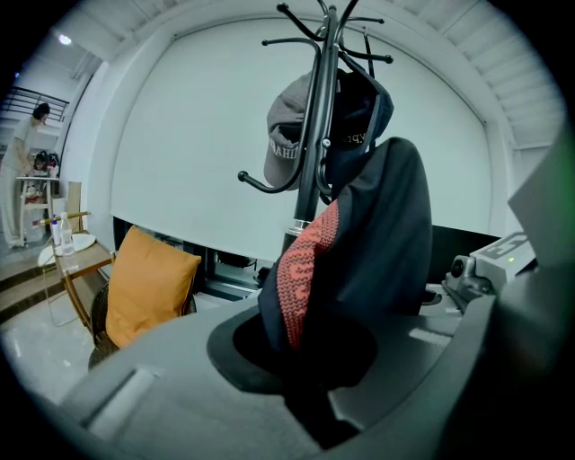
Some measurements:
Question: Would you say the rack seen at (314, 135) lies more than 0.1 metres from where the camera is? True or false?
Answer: True

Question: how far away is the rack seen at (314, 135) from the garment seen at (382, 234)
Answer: Roughly 0.161 metres

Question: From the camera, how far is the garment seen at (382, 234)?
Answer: Roughly 0.096 metres

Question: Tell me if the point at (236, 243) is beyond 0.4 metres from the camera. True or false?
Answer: True

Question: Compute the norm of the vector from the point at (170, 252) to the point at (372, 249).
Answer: Roughly 0.585 metres

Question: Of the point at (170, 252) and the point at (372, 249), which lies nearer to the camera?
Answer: The point at (372, 249)

